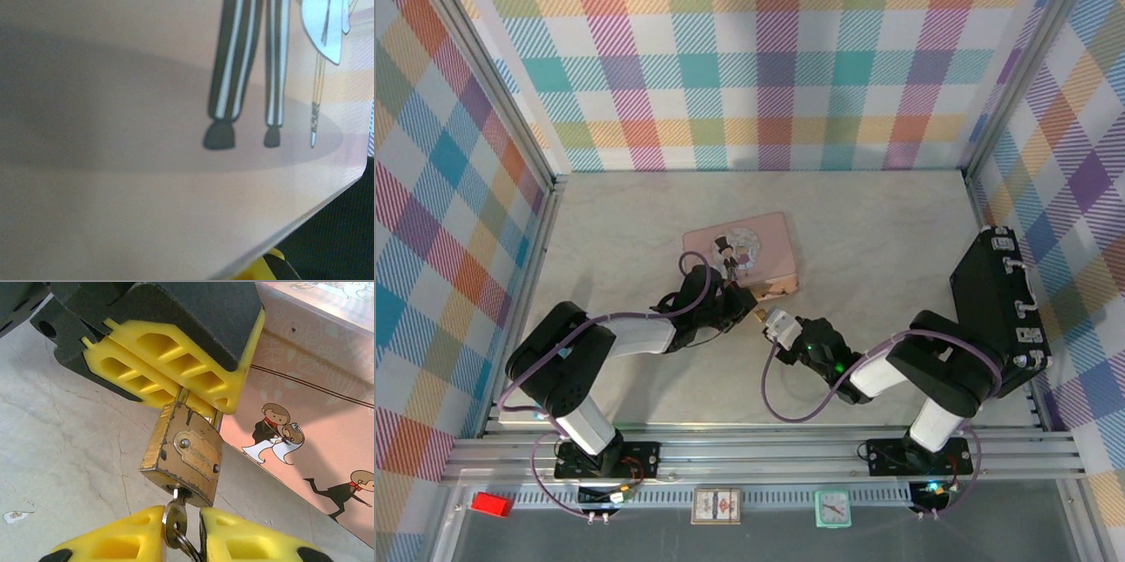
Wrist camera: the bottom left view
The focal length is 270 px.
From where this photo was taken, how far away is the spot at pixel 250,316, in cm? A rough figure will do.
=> 9 cm or so.
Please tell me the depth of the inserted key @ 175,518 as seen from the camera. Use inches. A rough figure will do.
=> That's 3 in.
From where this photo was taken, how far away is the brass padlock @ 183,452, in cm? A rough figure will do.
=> 9 cm.
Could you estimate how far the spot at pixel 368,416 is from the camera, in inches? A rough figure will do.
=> It's roughly 4 in from the lens.
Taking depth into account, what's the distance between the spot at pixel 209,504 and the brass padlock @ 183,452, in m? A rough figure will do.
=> They're about 0.02 m apart.
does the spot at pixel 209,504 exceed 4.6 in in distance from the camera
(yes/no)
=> no
